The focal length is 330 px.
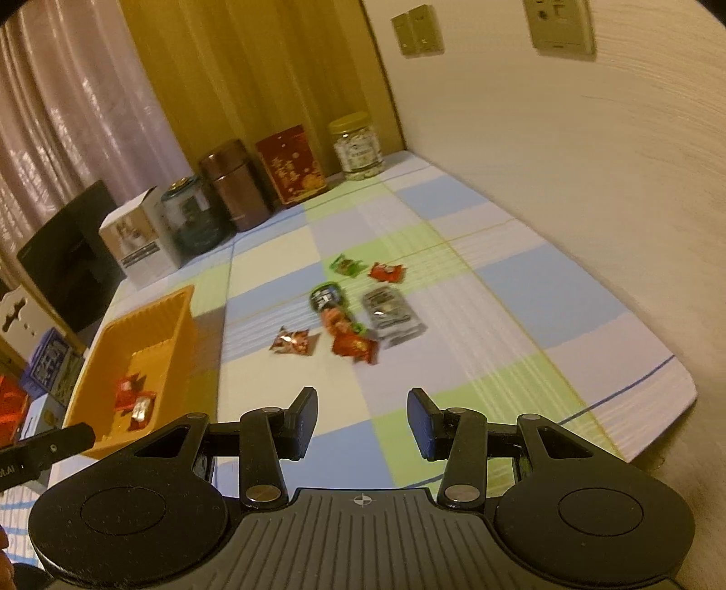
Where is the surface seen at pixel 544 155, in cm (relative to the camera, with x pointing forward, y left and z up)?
(33.1, -21.7, 18.8)

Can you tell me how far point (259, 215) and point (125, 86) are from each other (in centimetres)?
126.0

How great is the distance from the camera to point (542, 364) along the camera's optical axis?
282mm

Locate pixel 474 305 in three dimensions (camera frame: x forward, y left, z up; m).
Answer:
(0.361, -0.123, 0.009)

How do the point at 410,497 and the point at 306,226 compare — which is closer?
the point at 410,497

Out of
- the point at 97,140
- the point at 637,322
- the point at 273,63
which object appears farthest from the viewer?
the point at 97,140

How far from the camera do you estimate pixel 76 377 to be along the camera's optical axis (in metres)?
0.803

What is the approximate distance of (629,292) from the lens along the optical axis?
0.913ft

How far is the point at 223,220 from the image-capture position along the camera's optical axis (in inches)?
27.91

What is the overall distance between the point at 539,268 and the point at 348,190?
0.452m

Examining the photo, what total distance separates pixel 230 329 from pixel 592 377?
1.499ft

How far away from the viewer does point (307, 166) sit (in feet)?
2.199

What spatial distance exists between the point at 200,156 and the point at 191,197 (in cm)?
12.2

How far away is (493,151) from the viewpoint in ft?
1.433

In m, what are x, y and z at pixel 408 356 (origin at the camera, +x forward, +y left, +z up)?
(0.340, -0.046, -0.044)

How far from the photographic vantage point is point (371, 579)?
0.123ft

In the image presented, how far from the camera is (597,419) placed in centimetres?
22.4

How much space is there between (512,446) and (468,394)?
21.6 cm

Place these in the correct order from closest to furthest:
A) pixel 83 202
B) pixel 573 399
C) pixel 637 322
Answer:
pixel 573 399, pixel 637 322, pixel 83 202

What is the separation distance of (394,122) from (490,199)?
0.385 meters

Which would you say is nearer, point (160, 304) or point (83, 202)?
point (160, 304)

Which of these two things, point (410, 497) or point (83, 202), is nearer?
point (410, 497)

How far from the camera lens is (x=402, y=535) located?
0.153ft
